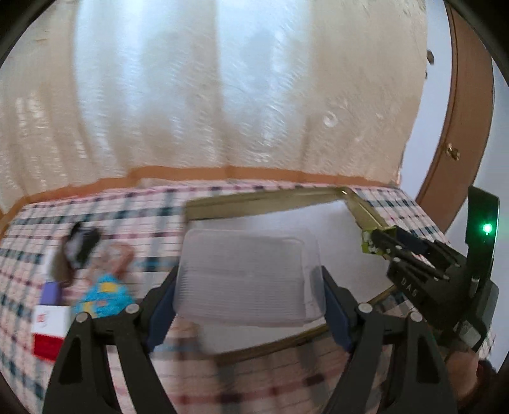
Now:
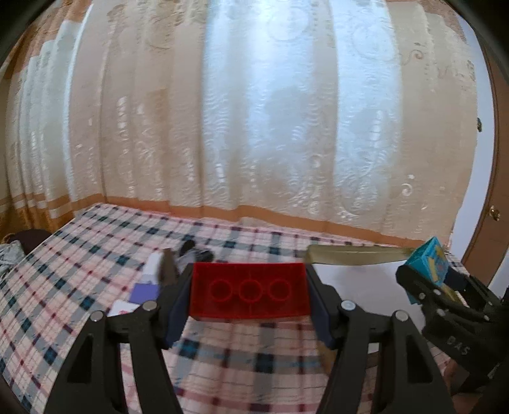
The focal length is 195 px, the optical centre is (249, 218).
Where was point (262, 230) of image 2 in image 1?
[156, 190]
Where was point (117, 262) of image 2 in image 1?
[34, 262]
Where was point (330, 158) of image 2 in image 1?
[214, 95]
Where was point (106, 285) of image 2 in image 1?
[29, 287]
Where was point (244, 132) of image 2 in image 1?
[121, 92]
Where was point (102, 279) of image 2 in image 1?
[27, 283]
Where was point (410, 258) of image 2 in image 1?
moved
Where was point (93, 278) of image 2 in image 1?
[22, 284]
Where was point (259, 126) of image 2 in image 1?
[136, 81]
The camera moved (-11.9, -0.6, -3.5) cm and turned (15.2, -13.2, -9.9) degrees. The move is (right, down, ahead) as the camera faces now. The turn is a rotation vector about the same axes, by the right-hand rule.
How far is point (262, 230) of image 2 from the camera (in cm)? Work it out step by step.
Same point in image 1: (156, 190)
Lens distortion: too large to triangulate
Estimated depth ≈ 42.0 cm
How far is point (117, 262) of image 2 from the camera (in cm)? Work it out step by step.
Same point in image 1: (34, 262)
Lens distortion: too large to triangulate
Estimated depth ≈ 27.4 cm
